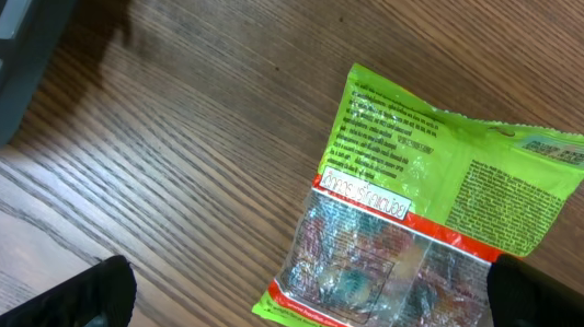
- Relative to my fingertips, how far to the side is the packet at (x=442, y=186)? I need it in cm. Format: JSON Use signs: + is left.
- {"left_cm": -7}
